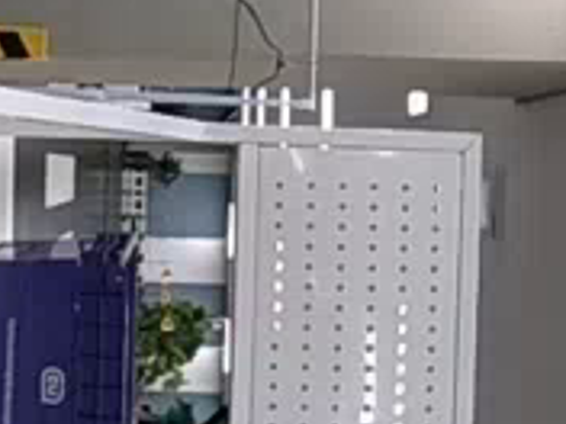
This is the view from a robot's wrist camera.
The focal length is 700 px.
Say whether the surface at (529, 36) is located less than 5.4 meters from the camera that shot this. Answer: yep
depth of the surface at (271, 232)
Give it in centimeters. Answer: roughly 55.0 centimeters
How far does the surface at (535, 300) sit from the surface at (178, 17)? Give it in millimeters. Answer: roughly 1828 millimeters
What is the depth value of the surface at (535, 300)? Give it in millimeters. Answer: roughly 3001 millimeters
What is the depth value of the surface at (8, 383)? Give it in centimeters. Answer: roughly 133.8 centimeters
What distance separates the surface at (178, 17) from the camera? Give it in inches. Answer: roughly 84.3 inches
